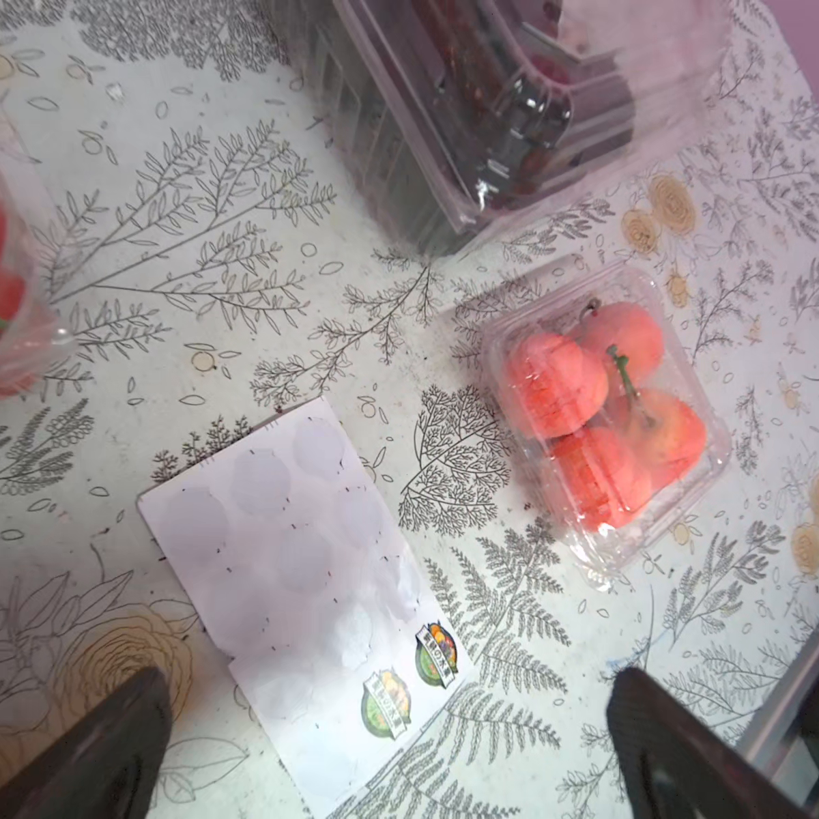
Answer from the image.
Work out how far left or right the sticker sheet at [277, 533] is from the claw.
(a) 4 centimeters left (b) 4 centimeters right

a

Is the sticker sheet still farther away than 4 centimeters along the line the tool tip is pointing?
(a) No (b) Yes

b

